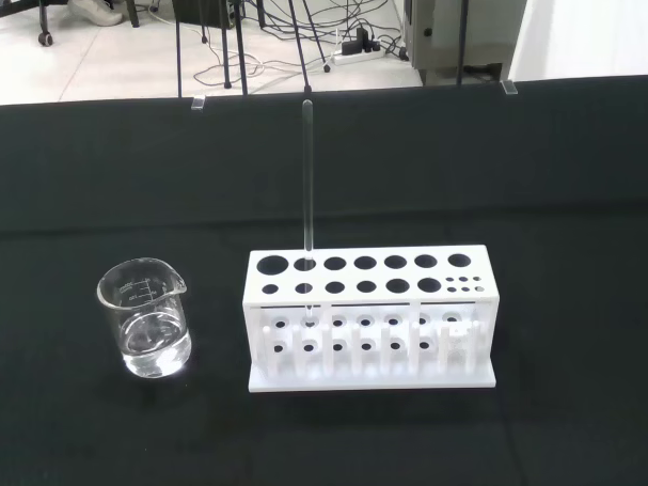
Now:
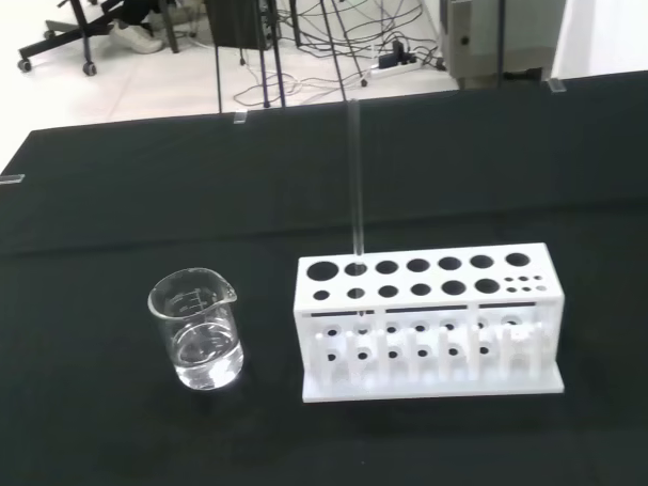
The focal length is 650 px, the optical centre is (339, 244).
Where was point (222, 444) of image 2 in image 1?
[167, 432]
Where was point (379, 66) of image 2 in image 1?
[343, 53]
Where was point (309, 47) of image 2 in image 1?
[272, 28]
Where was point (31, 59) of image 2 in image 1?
out of view
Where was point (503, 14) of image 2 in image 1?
[466, 8]
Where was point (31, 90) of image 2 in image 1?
out of view
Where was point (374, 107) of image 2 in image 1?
[329, 103]
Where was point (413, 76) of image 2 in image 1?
[376, 64]
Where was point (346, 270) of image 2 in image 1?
[295, 265]
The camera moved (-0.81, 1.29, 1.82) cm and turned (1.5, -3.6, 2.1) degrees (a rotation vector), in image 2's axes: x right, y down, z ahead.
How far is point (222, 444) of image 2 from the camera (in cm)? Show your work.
In image 1: (167, 432)
Lens distortion: small
Without the rotation = (167, 432) rotated by (-1.5, 3.6, -2.1) degrees = (216, 453)
Disparity in y = 453 - 444 = 9 px, too small to triangulate
Depth ≈ 56.6 cm
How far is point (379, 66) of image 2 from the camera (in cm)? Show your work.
In image 1: (343, 53)
Lens distortion: small
Without the rotation = (343, 53) rotated by (-1.5, 3.6, -2.1) degrees = (377, 70)
Disparity in y = 70 - 66 = 4 px, too small to triangulate
Depth ≈ 296.8 cm
